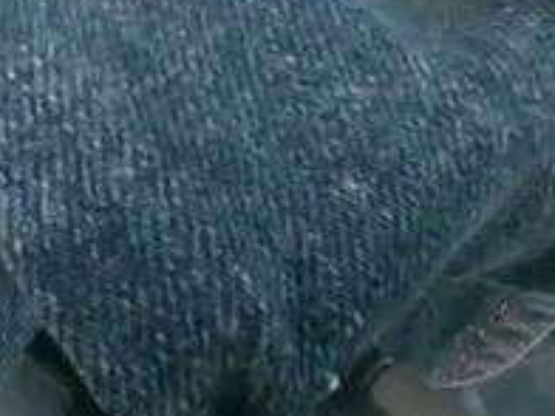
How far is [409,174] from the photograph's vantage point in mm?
86

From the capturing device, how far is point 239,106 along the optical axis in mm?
84

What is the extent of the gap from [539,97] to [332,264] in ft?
0.099

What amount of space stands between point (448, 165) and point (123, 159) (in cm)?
3.0

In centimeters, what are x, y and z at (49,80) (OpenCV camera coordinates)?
(-2.1, -1.2, 8.2)

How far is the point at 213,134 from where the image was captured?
8.2 centimetres

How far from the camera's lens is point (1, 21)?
3.30 inches

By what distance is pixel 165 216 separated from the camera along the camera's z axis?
7.9 cm

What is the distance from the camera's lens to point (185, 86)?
84 mm

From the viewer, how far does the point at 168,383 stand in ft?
0.244

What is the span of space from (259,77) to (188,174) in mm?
12

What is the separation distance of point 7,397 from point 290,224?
0.028 m

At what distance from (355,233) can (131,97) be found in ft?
0.076

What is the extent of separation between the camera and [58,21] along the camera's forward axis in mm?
84

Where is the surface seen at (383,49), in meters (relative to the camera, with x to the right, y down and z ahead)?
(0.010, -0.015, 0.089)

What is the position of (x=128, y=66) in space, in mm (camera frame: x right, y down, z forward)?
(-14, -13, 83)

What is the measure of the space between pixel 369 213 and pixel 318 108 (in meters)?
0.010

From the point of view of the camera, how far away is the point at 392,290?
8.5 centimetres
